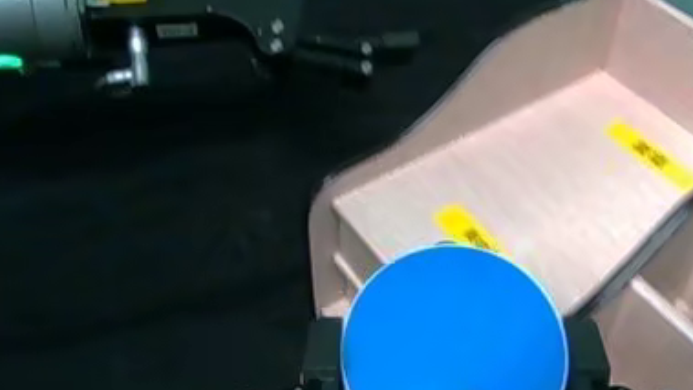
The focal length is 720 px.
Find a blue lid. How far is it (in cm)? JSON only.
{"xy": [454, 337], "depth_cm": 15.0}
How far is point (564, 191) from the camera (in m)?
0.321
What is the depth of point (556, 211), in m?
0.312
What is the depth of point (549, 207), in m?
0.313
